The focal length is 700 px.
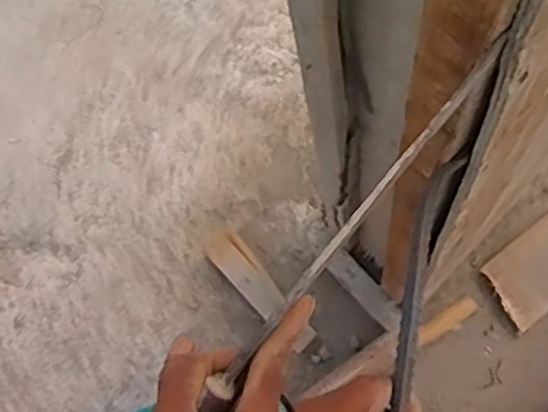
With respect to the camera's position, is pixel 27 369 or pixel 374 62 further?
pixel 27 369

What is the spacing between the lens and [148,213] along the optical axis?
1.634 meters

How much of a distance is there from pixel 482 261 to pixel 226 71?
744 millimetres

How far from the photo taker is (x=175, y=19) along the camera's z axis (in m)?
1.779

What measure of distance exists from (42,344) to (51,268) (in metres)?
0.173

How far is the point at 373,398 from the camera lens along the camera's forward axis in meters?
0.568

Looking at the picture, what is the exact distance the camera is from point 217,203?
1608 mm

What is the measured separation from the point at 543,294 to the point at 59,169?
114.7cm

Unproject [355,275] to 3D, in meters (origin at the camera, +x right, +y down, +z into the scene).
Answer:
(0.167, 0.142, 1.437)

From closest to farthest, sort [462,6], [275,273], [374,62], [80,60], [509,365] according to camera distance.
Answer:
1. [462,6]
2. [374,62]
3. [509,365]
4. [275,273]
5. [80,60]

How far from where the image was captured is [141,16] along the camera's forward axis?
1.792m

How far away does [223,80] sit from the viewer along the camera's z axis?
5.567 ft

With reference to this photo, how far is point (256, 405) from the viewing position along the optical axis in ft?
1.209

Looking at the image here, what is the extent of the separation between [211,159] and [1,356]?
25.89 inches

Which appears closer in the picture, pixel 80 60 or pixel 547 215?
pixel 547 215

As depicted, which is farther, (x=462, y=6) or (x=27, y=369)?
(x=27, y=369)

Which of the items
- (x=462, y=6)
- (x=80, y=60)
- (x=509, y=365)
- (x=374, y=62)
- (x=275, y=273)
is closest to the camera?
(x=462, y=6)

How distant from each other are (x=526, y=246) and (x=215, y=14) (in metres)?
0.935

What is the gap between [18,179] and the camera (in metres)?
1.721

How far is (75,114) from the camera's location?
173.6cm

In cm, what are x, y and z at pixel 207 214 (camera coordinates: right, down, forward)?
(-15.3, 1.9, 161.3)

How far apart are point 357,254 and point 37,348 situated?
767 mm

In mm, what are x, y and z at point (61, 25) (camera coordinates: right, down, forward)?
(-559, -475, 1838)
